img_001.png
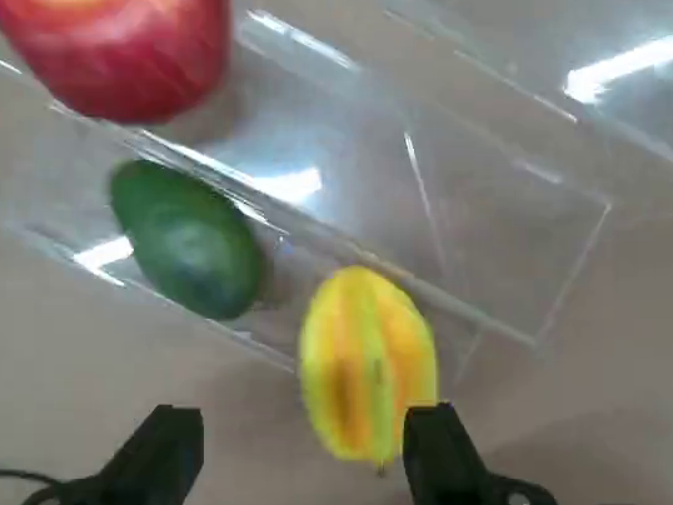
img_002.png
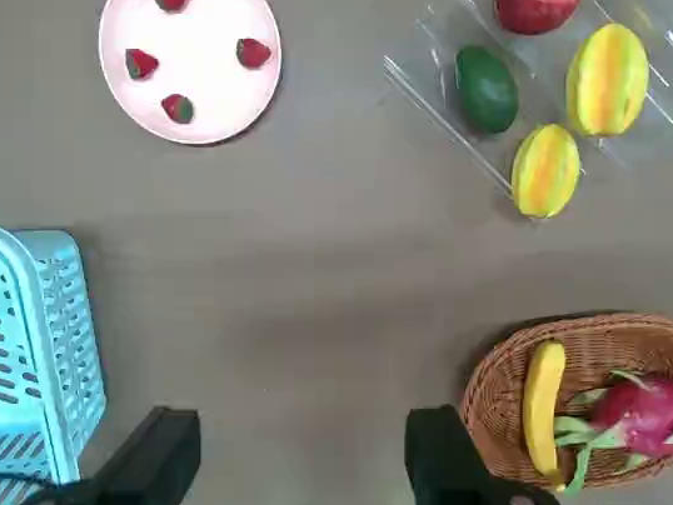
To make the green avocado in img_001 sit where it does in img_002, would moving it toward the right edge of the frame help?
Yes

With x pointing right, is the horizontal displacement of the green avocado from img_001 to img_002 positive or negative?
Positive

